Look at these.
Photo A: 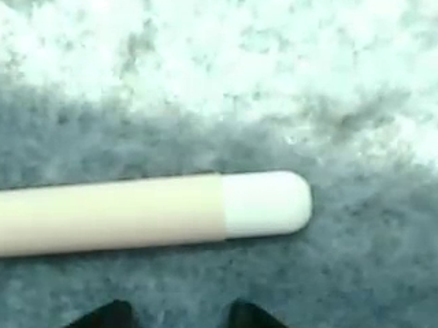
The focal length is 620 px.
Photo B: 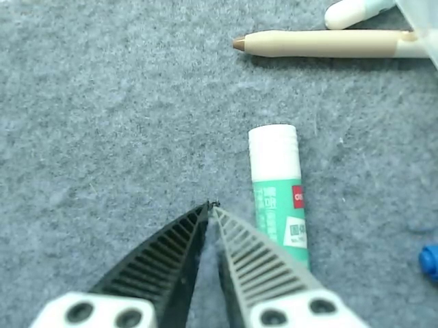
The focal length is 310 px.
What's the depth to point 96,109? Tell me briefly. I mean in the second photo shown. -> Its depth is about 0.153 metres.
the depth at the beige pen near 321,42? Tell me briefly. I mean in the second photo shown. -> It's roughly 0.130 metres from the lens.
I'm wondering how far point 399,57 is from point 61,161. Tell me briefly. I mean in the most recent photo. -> Just about 0.160 metres.
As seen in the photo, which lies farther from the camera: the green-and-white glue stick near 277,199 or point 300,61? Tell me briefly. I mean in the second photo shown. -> That would be point 300,61.
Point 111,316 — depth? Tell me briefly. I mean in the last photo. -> Roughly 0.069 metres from the viewpoint.
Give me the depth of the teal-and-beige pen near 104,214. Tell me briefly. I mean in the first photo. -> 0.106 metres or so.
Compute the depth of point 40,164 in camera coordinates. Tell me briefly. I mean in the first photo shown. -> Close to 0.113 metres.
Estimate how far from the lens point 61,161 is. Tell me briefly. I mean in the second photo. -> Approximately 0.153 metres.
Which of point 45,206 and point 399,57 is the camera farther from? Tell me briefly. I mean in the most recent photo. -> Looks like point 45,206.
